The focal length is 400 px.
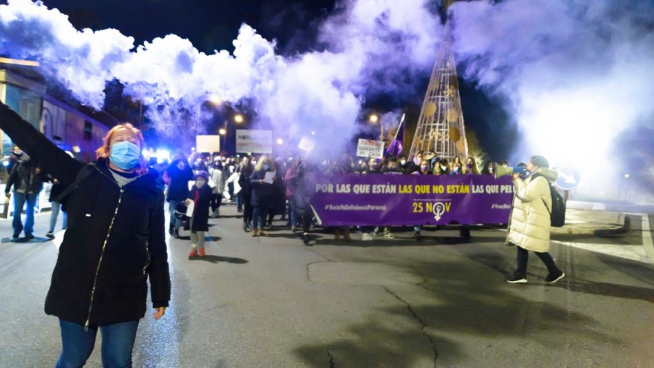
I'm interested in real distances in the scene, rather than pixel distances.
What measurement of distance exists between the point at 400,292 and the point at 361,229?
3969 millimetres

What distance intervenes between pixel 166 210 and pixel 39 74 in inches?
240

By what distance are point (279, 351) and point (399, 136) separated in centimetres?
1479

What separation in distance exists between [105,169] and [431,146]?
36.1 metres

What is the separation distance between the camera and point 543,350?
3.60 m

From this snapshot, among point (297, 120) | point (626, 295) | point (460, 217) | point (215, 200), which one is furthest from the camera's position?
point (297, 120)

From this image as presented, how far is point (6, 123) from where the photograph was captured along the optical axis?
210 centimetres

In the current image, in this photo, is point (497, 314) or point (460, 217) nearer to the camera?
point (497, 314)

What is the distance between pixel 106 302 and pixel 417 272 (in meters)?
5.05

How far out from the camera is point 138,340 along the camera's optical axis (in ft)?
11.7

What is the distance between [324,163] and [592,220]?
9.38 meters

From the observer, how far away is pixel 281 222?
38.5ft

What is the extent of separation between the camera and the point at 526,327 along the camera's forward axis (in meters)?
4.13

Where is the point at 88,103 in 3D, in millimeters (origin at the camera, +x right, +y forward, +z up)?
(-6476, 10930, 2196)

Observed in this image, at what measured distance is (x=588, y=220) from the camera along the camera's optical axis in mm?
12953

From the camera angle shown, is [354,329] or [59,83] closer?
[354,329]

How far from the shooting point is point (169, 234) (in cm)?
884

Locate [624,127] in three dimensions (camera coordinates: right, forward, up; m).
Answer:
(18.72, 25.38, 3.58)

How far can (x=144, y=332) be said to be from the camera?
12.3ft

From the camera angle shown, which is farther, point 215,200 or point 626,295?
point 215,200

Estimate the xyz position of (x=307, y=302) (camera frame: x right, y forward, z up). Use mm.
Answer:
(-227, 4668, -1377)

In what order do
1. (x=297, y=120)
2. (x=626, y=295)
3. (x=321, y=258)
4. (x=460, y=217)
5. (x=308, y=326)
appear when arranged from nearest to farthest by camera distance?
(x=308, y=326) → (x=626, y=295) → (x=321, y=258) → (x=460, y=217) → (x=297, y=120)

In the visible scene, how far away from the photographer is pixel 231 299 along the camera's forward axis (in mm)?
4723
